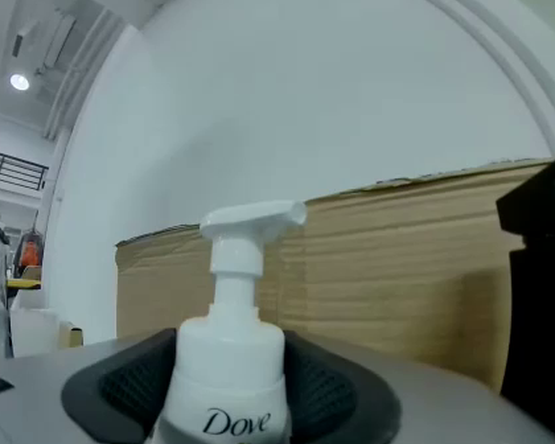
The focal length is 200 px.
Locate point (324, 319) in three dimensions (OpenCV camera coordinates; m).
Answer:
(0.034, 0.066, 0.130)

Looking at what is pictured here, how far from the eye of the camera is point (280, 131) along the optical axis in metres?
0.216

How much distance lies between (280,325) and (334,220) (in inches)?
3.45

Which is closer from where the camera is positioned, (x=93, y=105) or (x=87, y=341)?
(x=87, y=341)

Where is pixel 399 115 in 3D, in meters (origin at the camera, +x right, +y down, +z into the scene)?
(0.116, -0.098, 0.170)

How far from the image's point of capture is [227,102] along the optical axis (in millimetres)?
276

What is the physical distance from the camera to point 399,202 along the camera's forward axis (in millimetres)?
131

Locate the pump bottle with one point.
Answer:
[214, 434]

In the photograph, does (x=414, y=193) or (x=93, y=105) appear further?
(x=93, y=105)

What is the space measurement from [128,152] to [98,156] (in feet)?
1.181

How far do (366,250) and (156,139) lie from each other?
1.374 feet

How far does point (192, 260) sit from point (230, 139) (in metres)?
0.163

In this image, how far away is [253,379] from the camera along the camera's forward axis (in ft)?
0.203

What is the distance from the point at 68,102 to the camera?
9.255ft

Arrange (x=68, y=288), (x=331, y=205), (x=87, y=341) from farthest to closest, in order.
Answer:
1. (x=68, y=288)
2. (x=87, y=341)
3. (x=331, y=205)

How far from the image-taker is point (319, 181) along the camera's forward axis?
180 millimetres

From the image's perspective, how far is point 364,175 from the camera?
0.166 meters

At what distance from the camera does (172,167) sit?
0.965 feet
